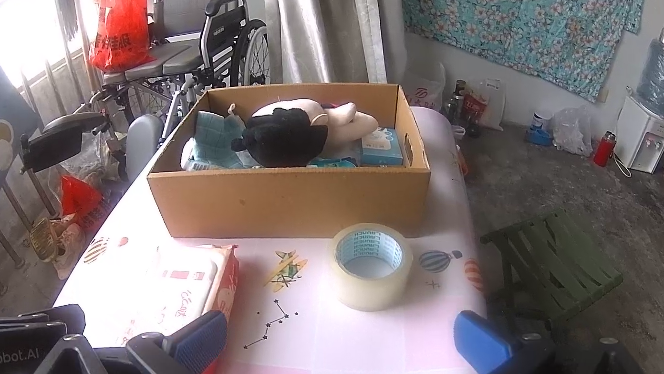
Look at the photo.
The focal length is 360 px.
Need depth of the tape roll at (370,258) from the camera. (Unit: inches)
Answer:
about 18.9 in
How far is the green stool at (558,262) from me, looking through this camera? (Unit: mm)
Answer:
about 719 mm
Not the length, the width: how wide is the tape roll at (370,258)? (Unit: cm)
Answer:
about 9.4 cm
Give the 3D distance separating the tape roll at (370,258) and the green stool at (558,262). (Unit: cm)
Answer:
about 52.8 cm
